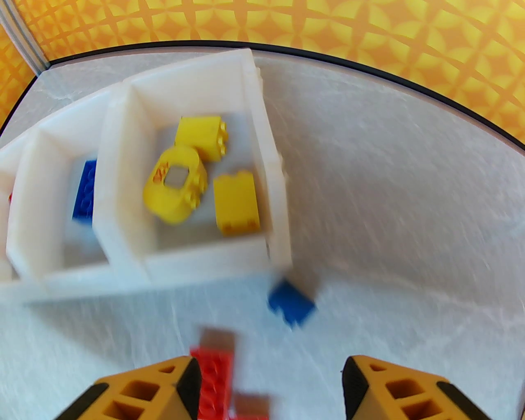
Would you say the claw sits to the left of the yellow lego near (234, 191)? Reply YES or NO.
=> NO
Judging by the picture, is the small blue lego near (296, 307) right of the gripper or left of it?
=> Right
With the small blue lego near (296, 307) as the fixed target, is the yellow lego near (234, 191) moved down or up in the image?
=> Down
